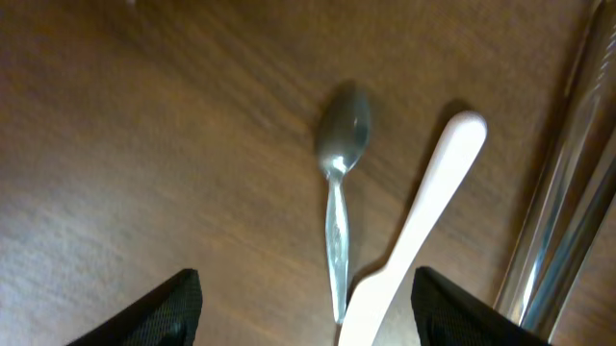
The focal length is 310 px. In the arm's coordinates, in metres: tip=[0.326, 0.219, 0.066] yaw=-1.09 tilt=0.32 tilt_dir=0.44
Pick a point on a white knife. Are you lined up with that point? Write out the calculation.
White knife: pixel (465, 133)
Where the gripper would land: (305, 215)
Error right in the picture ≈ 0.084 m
Error up in the picture ≈ 0.046 m
Picture right, in the arm's axes = (cos(yaw), sin(yaw)) = (cos(-1.09), sin(-1.09)) = (0.462, -0.887)
Picture up, in the arm's axes = (-sin(yaw), cos(yaw)) = (0.887, 0.462)
Move = error right × picture right + error up × picture up = 0.084 × (0.462, -0.887) + 0.046 × (0.887, 0.462) = (0.080, -0.053) m
Target = tip + move = (0.326, 0.219) + (0.080, -0.053) = (0.406, 0.166) m
Distance to move = √(0.080² + (-0.053)²) = 0.096 m
Lined up (within 0.02 m)? 0.096 ≥ 0.02, so no
